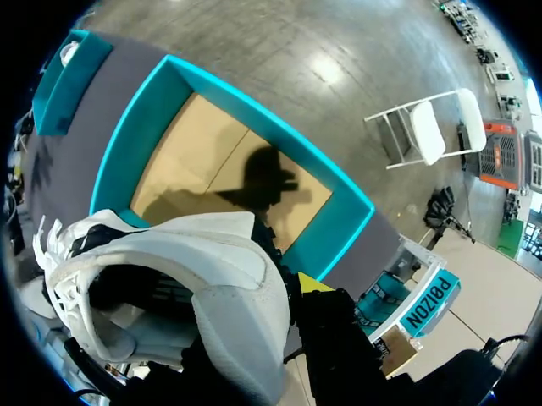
The z-distance from the camera to pixel x=353, y=180 is 48.7 in.
Pixel x=349, y=112 sits 43.1 in from the camera.
The estimated distance from pixel x=363, y=159 to pixel x=158, y=194 is 50.9 in.
The estimated distance from pixel x=349, y=112 to pixel x=224, y=93 is 47.4 in.
Between pixel x=265, y=75 and pixel x=417, y=98, the distance is 59.7 in.
The camera is separated from pixel x=265, y=75 by 36.9 in.
